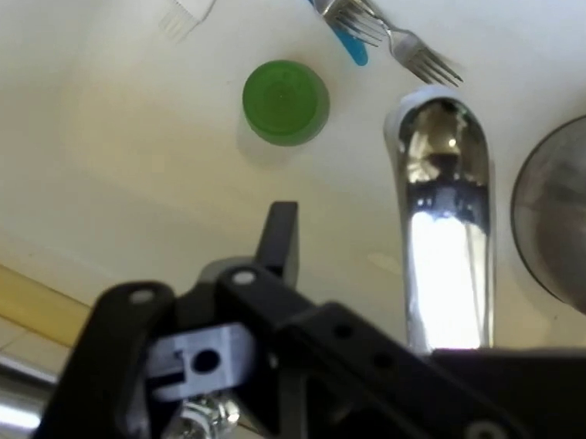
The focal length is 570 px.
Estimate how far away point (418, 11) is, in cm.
52.3
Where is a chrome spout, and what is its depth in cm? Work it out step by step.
Position in the image: (435, 136)
Edges: (400, 222), (493, 212)
Size in pixels = √((493 - 400)² + (222 - 212)²) = 94 px
Physical size ≈ 2.7 cm
Distance = focal length · physical size / size in pixels = 570 · 2.7 / 94 = 16.4 cm
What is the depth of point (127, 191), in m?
0.523
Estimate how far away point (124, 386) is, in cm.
8.5
